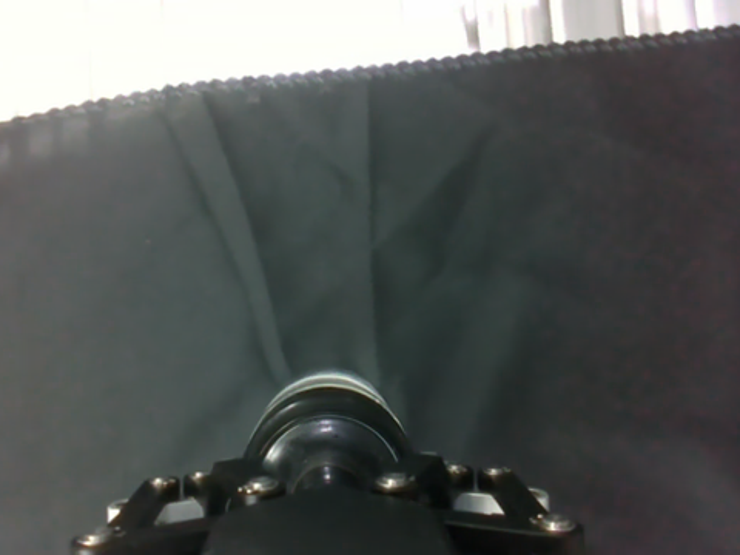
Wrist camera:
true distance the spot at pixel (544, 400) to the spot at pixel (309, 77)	20.5 centimetres.
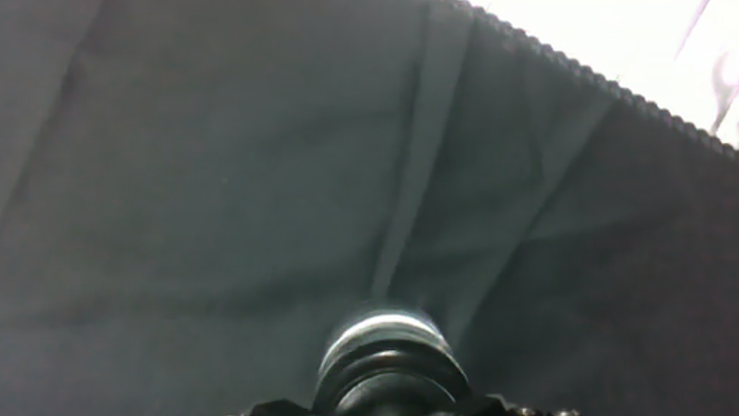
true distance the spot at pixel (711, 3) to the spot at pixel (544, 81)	9.8 centimetres.
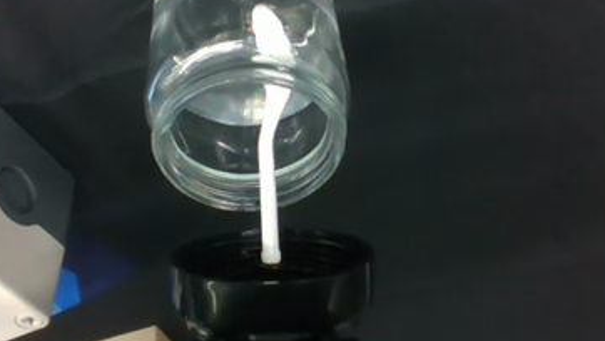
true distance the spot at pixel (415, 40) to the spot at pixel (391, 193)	9.7 centimetres.
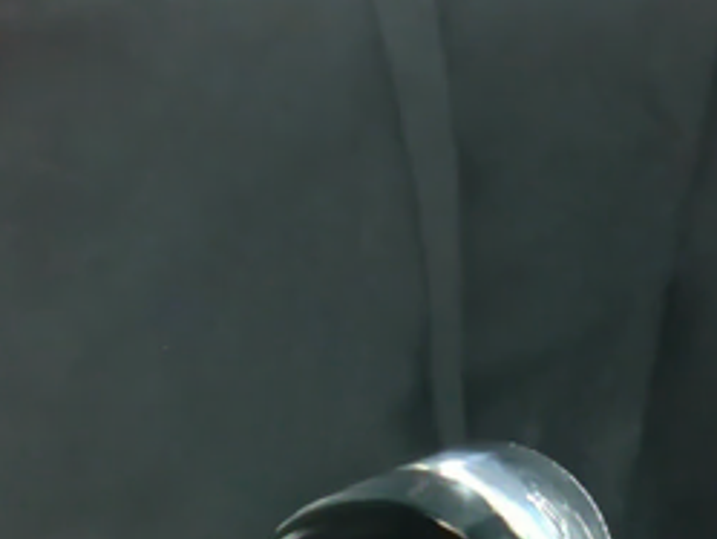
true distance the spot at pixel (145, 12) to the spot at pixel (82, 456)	13.7 centimetres.
